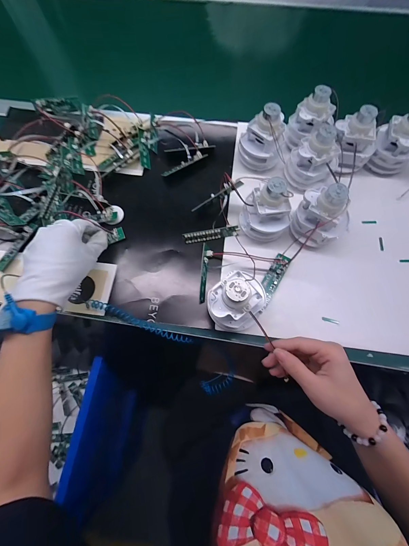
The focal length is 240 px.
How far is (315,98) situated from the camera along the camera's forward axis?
0.345m

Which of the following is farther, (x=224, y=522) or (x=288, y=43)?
(x=288, y=43)

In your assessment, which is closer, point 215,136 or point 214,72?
point 215,136

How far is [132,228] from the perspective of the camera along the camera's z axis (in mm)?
367

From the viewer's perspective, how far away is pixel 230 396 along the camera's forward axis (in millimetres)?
407

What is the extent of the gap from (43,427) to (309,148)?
47.5 centimetres

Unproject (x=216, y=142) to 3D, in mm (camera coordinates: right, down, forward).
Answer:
(22, -233, 422)

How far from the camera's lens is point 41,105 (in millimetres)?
439

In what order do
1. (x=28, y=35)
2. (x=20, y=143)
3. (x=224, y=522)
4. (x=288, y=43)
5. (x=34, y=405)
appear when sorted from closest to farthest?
(x=224, y=522), (x=34, y=405), (x=20, y=143), (x=28, y=35), (x=288, y=43)

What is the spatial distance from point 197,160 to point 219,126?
0.301 feet

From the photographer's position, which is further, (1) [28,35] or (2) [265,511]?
(1) [28,35]

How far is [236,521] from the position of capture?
0.214m

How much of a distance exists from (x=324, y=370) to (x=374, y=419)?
0.061m

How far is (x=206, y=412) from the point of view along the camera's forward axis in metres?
0.407

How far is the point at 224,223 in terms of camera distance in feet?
1.183

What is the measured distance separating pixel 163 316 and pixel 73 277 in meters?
0.121

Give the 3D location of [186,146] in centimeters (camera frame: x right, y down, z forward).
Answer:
(-3.0, -21.1, 39.5)

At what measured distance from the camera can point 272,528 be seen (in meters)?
0.207

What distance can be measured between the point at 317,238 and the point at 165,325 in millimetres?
238

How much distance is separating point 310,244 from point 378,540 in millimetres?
294

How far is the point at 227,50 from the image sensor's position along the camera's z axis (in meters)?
1.501

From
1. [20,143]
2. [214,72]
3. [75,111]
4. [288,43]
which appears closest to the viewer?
[20,143]

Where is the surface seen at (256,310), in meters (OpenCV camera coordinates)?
(0.062, 0.046, 0.283)
